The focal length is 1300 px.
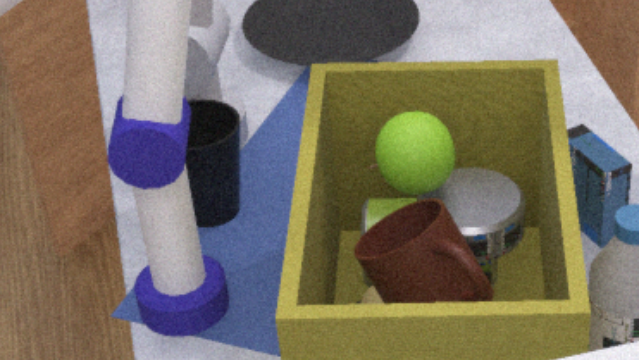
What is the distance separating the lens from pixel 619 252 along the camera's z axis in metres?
0.89

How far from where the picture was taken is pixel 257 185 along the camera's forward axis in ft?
4.02

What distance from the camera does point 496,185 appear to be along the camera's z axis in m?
1.01

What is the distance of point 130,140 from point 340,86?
192 mm

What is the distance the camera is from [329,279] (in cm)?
105.3

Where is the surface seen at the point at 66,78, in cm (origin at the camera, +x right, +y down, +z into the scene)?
(-39.3, -15.8, 211.0)

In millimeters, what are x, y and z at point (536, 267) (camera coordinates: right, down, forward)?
(184, 75, 1097)

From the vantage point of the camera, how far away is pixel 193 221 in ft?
3.40

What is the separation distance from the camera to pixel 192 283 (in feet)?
3.47

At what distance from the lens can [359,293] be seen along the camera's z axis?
1091 mm

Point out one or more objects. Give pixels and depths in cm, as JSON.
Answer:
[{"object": "cup", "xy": [214, 162], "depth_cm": 113.1}, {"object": "box", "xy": [598, 183], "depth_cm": 108.1}, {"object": "can", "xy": [484, 211], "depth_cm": 98.8}]

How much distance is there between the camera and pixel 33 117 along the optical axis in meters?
2.08
